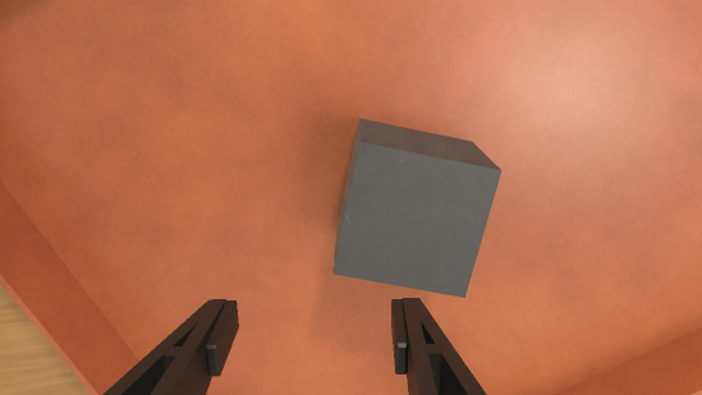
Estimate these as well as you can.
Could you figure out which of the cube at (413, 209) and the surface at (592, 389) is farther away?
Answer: Looks like the surface at (592, 389).
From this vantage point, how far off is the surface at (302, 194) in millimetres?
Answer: About 230 mm from the camera.
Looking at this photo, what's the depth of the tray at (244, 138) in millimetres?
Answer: Maybe 223 mm.
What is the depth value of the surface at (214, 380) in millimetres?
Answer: Its depth is about 258 mm.
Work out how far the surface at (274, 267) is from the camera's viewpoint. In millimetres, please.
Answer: 240 mm, roughly.
